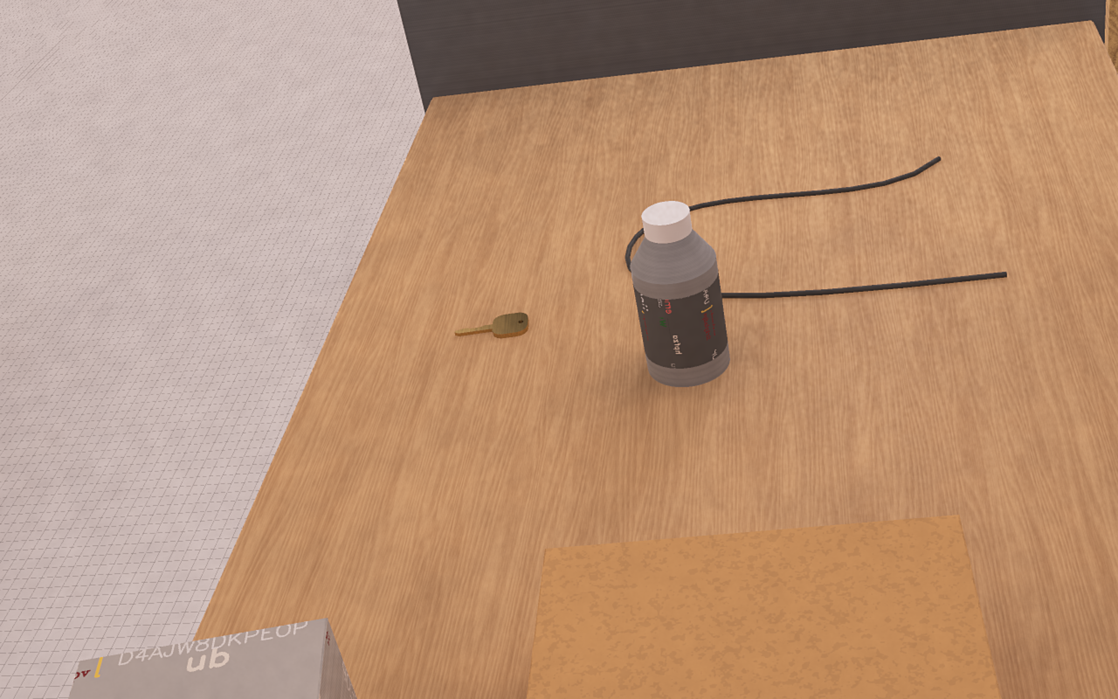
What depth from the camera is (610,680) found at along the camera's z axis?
0.634 meters

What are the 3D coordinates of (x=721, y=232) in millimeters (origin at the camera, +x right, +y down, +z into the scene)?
(123, -88, 1099)

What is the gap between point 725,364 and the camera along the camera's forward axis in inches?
37.39

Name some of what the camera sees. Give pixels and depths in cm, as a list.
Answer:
- bottle [679,300]: 90.6 cm

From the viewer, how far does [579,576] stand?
2.272ft

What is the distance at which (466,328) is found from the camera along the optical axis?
3.427 ft

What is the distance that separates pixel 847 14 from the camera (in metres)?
1.316

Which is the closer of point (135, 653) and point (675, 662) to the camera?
point (675, 662)

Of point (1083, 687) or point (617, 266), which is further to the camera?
point (617, 266)

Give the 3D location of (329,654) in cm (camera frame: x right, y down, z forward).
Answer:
(-10.9, 14.5, 69.2)

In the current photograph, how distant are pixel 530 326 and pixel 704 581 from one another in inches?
15.51

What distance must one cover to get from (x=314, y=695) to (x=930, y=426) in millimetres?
408

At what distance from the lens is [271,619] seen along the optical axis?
0.829 m

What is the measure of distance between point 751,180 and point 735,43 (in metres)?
0.237

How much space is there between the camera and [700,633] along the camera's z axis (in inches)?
25.50

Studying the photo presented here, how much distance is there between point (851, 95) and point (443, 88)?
39.6 centimetres

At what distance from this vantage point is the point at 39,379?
2651mm

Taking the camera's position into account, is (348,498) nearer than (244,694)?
No
